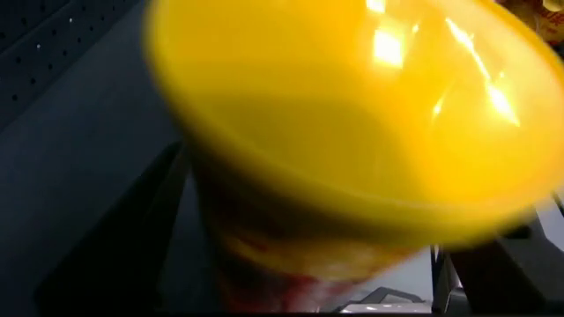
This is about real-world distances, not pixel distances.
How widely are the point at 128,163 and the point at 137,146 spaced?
0.020 meters

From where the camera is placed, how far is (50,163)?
25.2 cm

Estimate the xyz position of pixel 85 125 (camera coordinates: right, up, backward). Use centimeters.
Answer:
(-19.0, 3.9, -28.0)

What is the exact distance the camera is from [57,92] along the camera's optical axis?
0.302m

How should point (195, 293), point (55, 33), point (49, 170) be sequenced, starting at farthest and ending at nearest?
1. point (55, 33)
2. point (49, 170)
3. point (195, 293)

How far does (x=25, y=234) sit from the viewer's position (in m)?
0.217

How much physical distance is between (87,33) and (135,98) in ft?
0.398

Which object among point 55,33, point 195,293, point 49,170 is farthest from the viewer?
point 55,33

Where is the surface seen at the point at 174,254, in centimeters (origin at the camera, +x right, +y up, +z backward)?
(-8.0, -6.7, -21.9)

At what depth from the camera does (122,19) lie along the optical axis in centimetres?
39.3

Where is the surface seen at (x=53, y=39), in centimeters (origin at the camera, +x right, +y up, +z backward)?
(-24.0, 13.4, -30.3)

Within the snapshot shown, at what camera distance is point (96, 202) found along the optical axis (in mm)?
236

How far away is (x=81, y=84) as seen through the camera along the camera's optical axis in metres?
0.312

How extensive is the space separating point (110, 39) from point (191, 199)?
0.265 m

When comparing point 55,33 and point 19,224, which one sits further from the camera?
point 55,33

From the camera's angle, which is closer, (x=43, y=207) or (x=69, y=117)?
(x=43, y=207)

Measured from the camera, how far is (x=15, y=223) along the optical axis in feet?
0.724

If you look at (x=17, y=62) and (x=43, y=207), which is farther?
(x=17, y=62)

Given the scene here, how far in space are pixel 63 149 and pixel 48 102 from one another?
2.77 inches

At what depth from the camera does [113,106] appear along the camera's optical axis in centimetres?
29.7

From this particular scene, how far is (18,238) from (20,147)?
91mm

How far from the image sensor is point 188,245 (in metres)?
0.225
